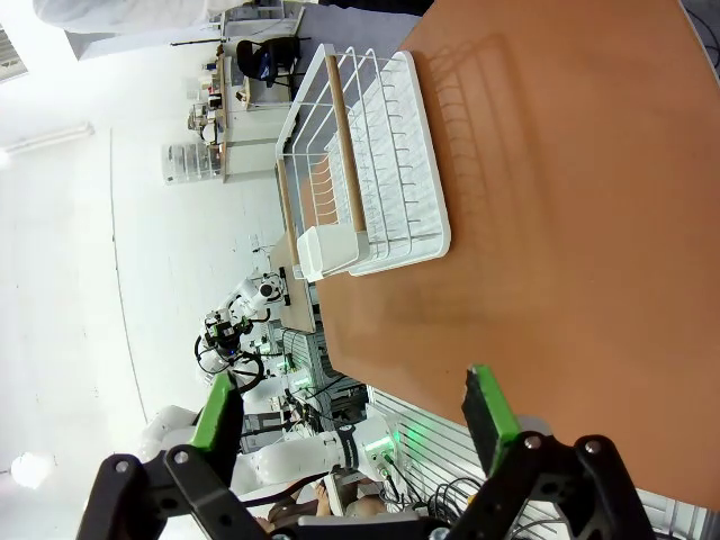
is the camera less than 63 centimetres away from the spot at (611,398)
yes
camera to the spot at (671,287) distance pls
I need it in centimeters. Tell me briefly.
Depth: 25.9 centimetres.
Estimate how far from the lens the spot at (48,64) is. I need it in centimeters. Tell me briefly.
Maybe 303.8 centimetres.
